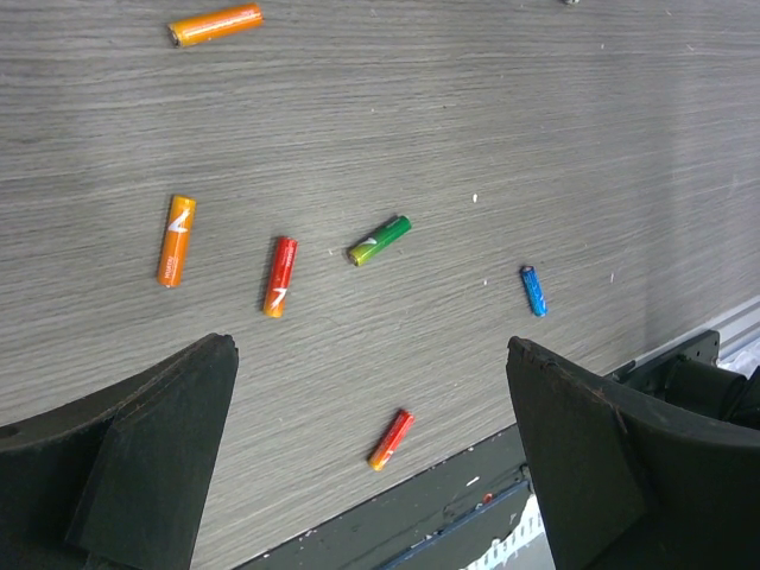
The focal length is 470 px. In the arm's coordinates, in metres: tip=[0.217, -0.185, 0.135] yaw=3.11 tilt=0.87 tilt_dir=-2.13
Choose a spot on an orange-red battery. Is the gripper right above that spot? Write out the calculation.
Orange-red battery: pixel (273, 309)
Spot straight below the gripper: (255, 290)
Offset right in the picture ≈ 0.006 m
Offset up in the picture ≈ -0.009 m
Picture right, in the arm's axes = (cos(yaw), sin(yaw)) = (cos(3.11), sin(3.11)) = (-1.000, 0.032)
Picture up, in the arm's axes = (-sin(yaw), cos(yaw)) = (-0.032, -1.000)
Move = offset right × picture right + offset up × picture up = 0.006 × (-1.000, 0.032) + (-0.009) × (-0.032, -1.000) = (-0.006, 0.009) m
Target = tip + move = (0.217, -0.185) + (-0.006, 0.009) = (0.211, -0.176) m
Distance to move = √((-0.006)² + 0.009²) = 0.011 m
Lined up (within 0.02 m)? 0.011 < 0.02, so yes
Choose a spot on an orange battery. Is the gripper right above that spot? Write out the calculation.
Orange battery: pixel (183, 207)
Spot straight below the gripper: (255, 290)
Offset right in the picture ≈ -0.036 m
Offset up in the picture ≈ 0.045 m
Picture right, in the arm's axes = (cos(yaw), sin(yaw)) = (cos(3.11), sin(3.11)) = (-1.000, 0.032)
Picture up, in the arm's axes = (-sin(yaw), cos(yaw)) = (-0.032, -1.000)
Move = offset right × picture right + offset up × picture up = -0.036 × (-1.000, 0.032) + 0.045 × (-0.032, -1.000) = (0.035, -0.046) m
Target = tip + move = (0.217, -0.185) + (0.035, -0.046) = (0.252, -0.231) m
Distance to move = √(0.035² + (-0.046)²) = 0.058 m
Lined up (within 0.02 m)? 0.058 ≥ 0.02, so no
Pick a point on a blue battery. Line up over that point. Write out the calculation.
Blue battery: pixel (529, 273)
Spot straight below the gripper: (255, 290)
Offset right in the picture ≈ 0.207 m
Offset up in the picture ≈ -0.002 m
Picture right, in the arm's axes = (cos(yaw), sin(yaw)) = (cos(3.11), sin(3.11)) = (-1.000, 0.032)
Picture up, in the arm's axes = (-sin(yaw), cos(yaw)) = (-0.032, -1.000)
Move = offset right × picture right + offset up × picture up = 0.207 × (-1.000, 0.032) + (-0.002) × (-0.032, -1.000) = (-0.207, 0.009) m
Target = tip + move = (0.217, -0.185) + (-0.207, 0.009) = (0.010, -0.176) m
Distance to move = √((-0.207)² + 0.009²) = 0.207 m
Lined up before moving (within 0.02 m)? 0.207 ≥ 0.02, so no
